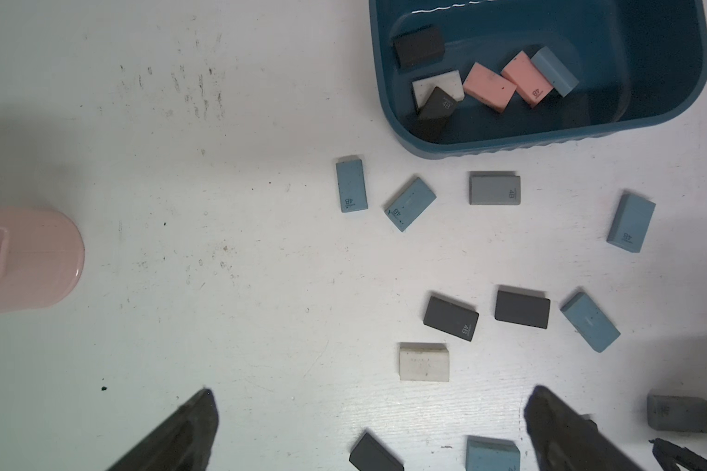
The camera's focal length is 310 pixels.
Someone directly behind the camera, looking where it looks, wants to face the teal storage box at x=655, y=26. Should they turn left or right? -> Right.
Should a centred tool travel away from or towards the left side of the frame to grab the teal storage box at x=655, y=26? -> Away from.
